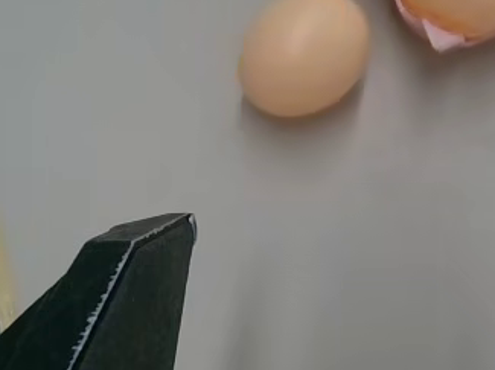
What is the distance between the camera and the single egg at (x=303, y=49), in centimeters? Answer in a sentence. In this image, the depth of the single egg at (x=303, y=49) is roughly 19.1 centimeters.
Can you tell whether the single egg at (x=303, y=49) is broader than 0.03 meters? Yes
